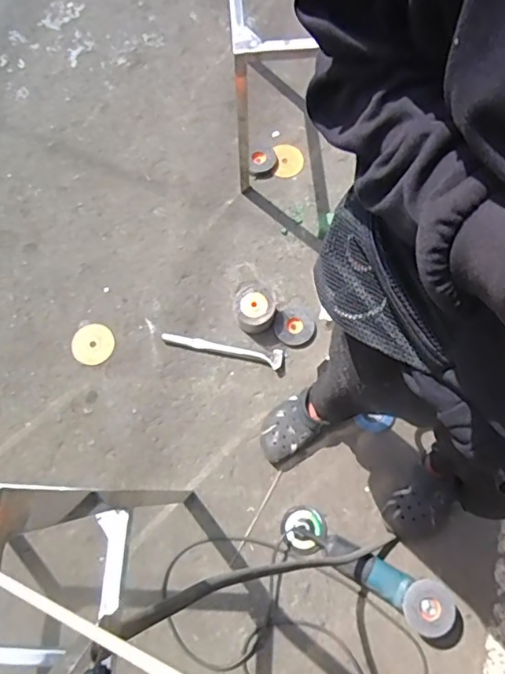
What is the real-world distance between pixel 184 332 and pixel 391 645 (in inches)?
31.32

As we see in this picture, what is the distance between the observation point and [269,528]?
1168 millimetres

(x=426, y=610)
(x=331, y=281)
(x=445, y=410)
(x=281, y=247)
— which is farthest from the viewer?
(x=281, y=247)

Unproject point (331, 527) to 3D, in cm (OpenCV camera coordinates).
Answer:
(17.0, 40.5, 116.4)

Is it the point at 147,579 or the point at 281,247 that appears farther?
the point at 281,247

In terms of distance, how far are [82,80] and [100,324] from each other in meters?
0.701

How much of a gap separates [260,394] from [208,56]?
97.8cm

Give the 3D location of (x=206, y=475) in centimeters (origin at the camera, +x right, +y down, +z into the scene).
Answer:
(-10.1, 30.3, 119.3)

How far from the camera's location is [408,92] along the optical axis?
0.274 metres

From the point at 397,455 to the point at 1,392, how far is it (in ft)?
2.989

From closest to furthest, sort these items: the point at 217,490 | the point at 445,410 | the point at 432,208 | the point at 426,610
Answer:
the point at 432,208
the point at 445,410
the point at 426,610
the point at 217,490

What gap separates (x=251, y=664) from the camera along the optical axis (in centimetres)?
109.6

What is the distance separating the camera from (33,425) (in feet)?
3.987

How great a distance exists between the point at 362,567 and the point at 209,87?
126.2 centimetres

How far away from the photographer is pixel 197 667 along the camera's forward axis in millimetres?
1076

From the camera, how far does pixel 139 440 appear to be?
121.9 cm

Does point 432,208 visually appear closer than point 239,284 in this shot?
Yes

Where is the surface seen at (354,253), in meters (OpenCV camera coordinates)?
(0.079, -0.065, 0.407)

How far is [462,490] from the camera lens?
30.64 inches

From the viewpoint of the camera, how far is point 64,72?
4.729 feet

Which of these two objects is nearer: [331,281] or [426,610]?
[331,281]

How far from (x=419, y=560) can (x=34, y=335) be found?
1.003 metres

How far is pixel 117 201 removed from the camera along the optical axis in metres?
1.369
